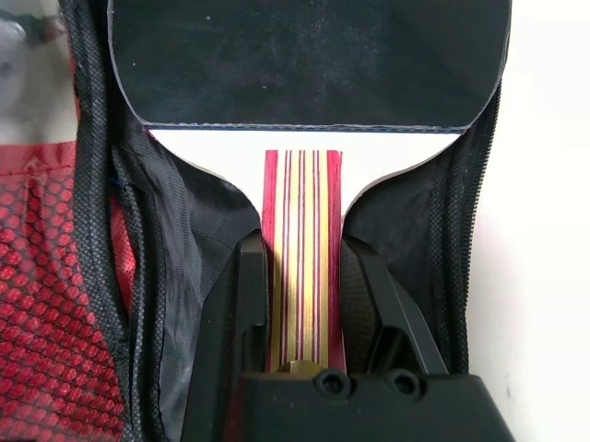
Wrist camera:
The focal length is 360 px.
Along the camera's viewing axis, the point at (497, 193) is 0.143 m out.
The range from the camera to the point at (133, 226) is 0.132 m.
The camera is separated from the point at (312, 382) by 0.062 m.
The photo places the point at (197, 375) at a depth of 0.069 m.
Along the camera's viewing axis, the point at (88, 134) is 0.127 m out.
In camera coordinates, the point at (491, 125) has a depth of 0.145 m.
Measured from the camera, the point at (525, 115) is 0.146 m away.
